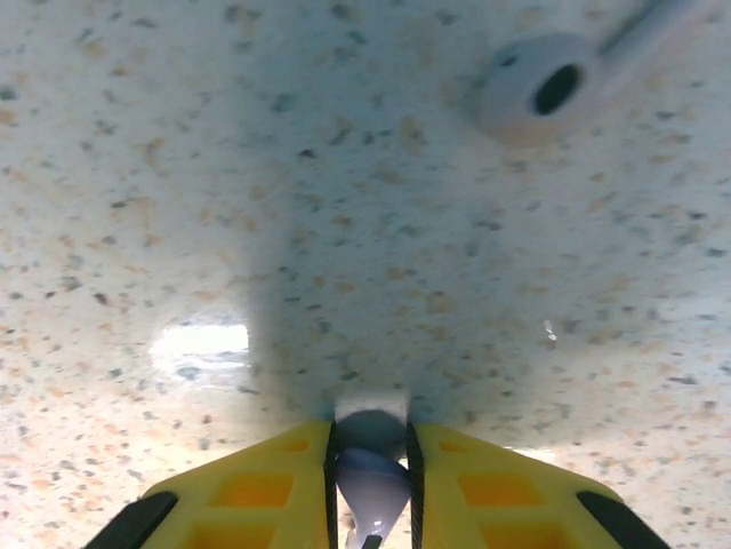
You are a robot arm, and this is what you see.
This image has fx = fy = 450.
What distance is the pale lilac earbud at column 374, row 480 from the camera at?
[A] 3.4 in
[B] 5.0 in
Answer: A
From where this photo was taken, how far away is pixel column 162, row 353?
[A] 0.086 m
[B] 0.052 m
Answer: A
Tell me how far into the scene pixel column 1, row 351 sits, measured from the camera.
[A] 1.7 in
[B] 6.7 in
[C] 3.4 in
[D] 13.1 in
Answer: C
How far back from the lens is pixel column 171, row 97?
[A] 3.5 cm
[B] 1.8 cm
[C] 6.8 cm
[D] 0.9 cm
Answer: C
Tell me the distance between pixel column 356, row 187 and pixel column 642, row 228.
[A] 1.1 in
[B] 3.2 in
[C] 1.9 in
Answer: C
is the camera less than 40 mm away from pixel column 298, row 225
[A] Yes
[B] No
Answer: B
